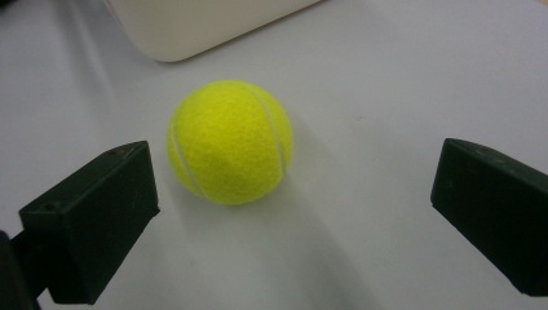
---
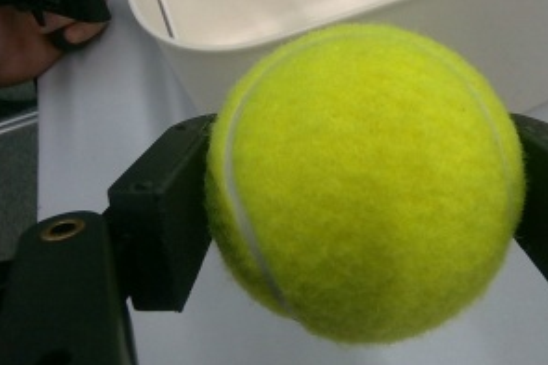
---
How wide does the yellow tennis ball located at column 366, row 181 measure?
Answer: 2.6 inches
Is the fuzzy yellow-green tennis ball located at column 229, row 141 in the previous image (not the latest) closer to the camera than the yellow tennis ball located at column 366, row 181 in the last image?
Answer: No
